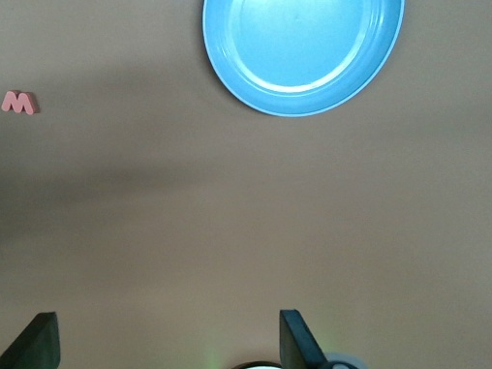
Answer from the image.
> End effector frame, image vertical: up or down toward the blue plate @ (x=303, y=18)?
A: up
B: down
A
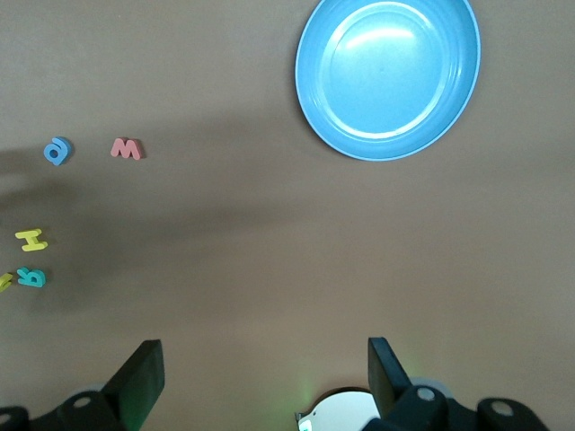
> End effector frame, image vertical: up or down toward the blue plate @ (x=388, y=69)?
A: up
B: down
A
